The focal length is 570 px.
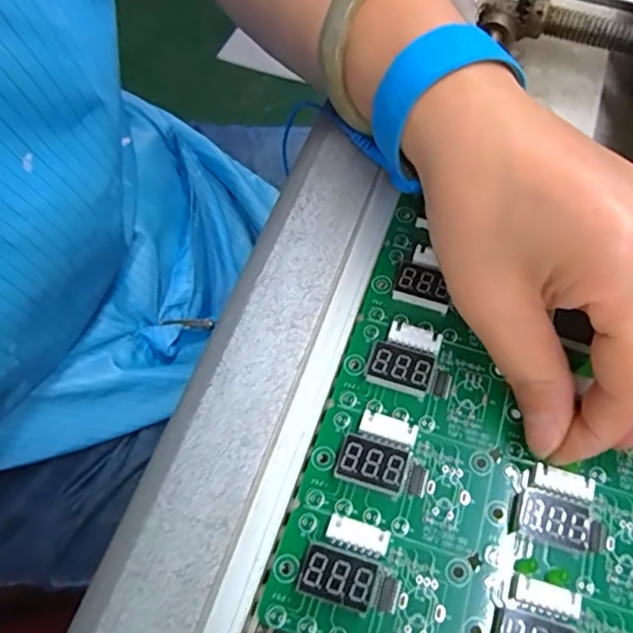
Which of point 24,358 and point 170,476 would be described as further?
point 24,358

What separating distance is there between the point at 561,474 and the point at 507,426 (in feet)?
0.080

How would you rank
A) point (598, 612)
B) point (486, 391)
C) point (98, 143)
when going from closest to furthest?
point (598, 612)
point (486, 391)
point (98, 143)

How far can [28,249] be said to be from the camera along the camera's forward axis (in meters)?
0.228

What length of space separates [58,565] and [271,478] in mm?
242

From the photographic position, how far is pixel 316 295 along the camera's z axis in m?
0.219

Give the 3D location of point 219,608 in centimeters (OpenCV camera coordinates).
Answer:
(-2.9, 8.9, 18.0)

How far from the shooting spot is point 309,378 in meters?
0.209

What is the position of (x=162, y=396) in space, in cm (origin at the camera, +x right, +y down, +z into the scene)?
(-9.2, 4.8, 36.0)

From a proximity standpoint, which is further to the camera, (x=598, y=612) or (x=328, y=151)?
(x=328, y=151)

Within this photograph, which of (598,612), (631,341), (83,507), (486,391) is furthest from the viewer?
(83,507)

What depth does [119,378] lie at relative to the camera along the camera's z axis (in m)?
0.342

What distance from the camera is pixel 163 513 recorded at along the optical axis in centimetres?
18.7

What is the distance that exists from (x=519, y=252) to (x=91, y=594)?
16.2 centimetres

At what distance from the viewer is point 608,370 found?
160mm

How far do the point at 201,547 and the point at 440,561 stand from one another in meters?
0.077

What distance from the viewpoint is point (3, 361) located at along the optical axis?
246mm

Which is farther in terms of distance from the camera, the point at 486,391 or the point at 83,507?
the point at 83,507

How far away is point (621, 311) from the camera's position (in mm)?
149

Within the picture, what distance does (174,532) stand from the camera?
0.184 meters

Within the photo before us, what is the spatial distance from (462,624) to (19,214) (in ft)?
0.685

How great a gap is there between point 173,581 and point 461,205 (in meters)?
0.143

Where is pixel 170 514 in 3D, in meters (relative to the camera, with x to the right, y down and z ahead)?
(-0.045, 0.062, 0.187)
